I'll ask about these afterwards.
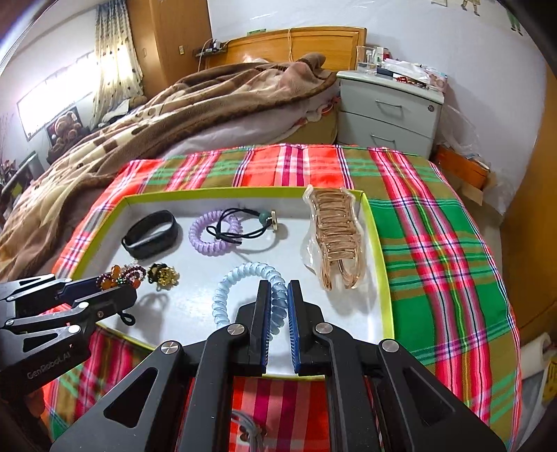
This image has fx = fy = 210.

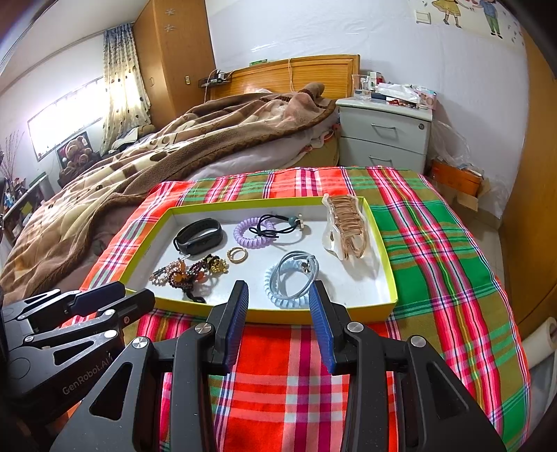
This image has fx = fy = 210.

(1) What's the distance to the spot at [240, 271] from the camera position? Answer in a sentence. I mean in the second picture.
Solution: Looking through the camera, the spot at [240, 271] is about 22.6 cm away.
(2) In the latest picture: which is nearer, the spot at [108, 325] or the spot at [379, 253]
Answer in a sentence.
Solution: In the comparison between the spot at [108, 325] and the spot at [379, 253], the closer to the camera is the spot at [108, 325].
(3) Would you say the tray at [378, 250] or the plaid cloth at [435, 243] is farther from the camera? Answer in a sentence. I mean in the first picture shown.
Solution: Of the tray at [378, 250] and the plaid cloth at [435, 243], the one with the larger depth is the plaid cloth.
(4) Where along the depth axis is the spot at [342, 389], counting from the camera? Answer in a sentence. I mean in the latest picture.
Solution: The picture puts the spot at [342, 389] at a depth of 12.4 cm.
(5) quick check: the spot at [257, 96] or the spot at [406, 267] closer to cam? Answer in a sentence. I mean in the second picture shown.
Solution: Of the spot at [257, 96] and the spot at [406, 267], the lower depth value goes to the spot at [406, 267].
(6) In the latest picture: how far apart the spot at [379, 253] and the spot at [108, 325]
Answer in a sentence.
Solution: A straight line from the spot at [379, 253] to the spot at [108, 325] would be 22.4 cm long.
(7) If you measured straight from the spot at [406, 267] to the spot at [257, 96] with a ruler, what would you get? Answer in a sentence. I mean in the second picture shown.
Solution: A straight line from the spot at [406, 267] to the spot at [257, 96] would be 136.0 cm long.
